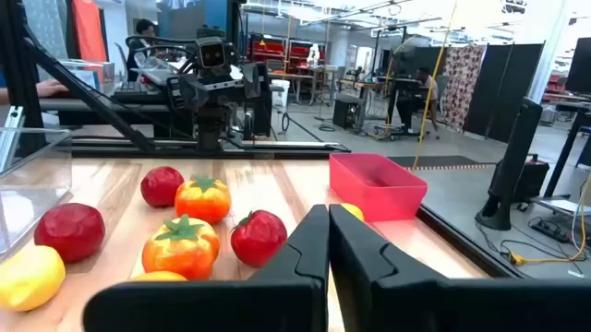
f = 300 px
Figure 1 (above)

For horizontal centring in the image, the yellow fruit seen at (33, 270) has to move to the right.
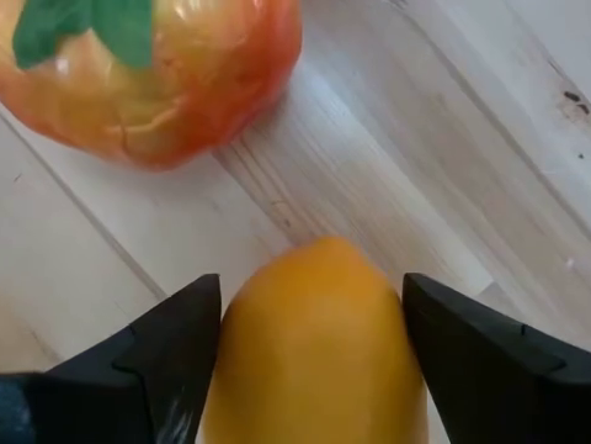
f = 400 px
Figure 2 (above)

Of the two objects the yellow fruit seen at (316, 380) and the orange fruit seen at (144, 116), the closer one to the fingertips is the yellow fruit.
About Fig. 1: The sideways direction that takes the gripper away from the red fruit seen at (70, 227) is right.
